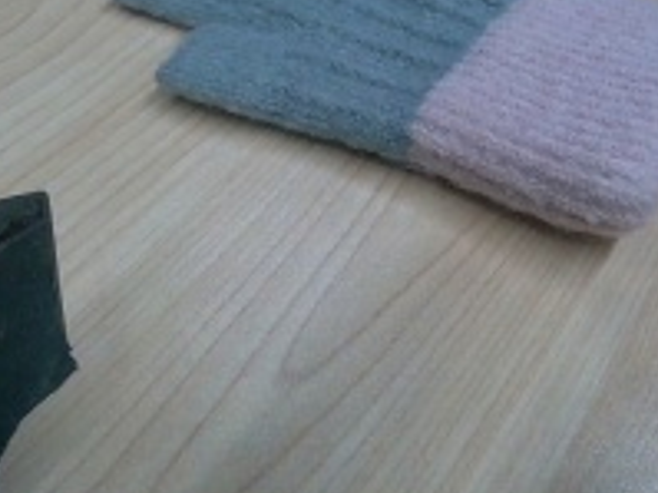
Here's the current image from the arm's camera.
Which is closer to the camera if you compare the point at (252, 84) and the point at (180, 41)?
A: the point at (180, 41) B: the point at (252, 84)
B: the point at (252, 84)
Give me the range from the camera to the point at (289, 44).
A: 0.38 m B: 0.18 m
B: 0.18 m
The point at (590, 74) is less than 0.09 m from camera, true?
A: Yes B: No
B: No
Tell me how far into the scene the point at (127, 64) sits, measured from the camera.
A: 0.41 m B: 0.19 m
B: 0.19 m
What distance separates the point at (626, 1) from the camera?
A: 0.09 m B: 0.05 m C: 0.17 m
C: 0.17 m
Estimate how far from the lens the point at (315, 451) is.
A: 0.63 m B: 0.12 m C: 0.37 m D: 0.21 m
B: 0.12 m
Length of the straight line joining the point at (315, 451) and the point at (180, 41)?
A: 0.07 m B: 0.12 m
B: 0.12 m
